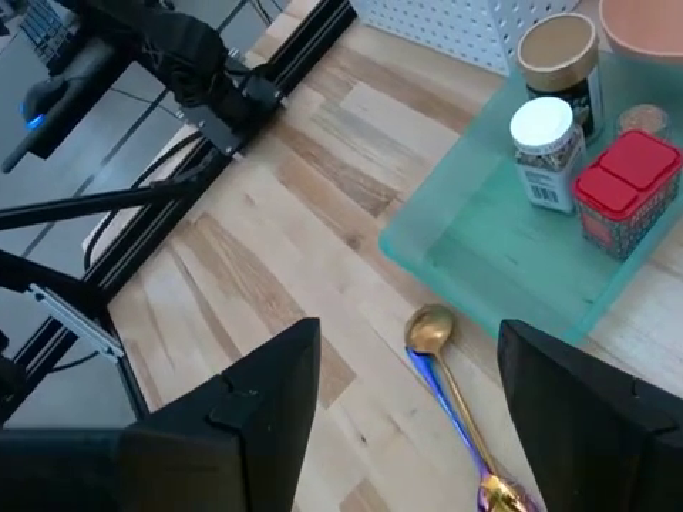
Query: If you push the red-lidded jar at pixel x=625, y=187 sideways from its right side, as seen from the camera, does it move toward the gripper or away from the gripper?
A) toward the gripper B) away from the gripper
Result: A
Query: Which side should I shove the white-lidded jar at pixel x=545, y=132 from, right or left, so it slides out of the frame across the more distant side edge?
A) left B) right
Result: B
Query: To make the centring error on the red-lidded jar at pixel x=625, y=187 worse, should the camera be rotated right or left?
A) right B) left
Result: B
